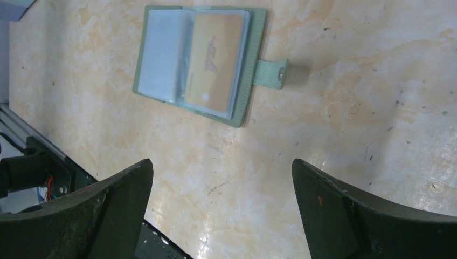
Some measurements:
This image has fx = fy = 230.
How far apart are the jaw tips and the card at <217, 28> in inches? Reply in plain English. Straight-line range from the fingertips to the card at <217, 28>: 5.1 inches.
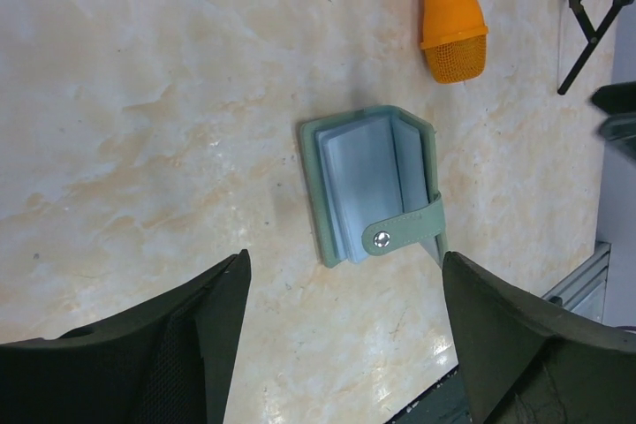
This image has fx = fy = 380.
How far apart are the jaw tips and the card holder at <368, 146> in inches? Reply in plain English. Straight-line range from the fingertips to the card holder: 5.4 inches.
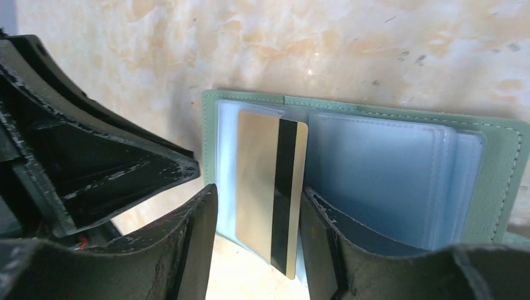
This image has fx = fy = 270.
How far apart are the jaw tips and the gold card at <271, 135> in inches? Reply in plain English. Straight-line range from the fingertips to the gold card: 1.2 inches.
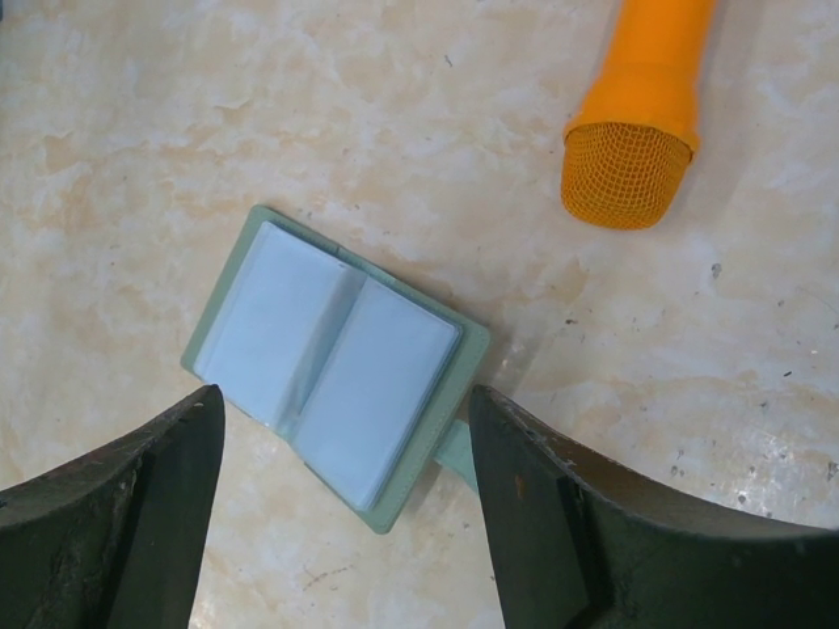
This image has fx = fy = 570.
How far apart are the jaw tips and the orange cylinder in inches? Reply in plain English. Straight-line range from the fingertips to the orange cylinder: 5.6 inches.
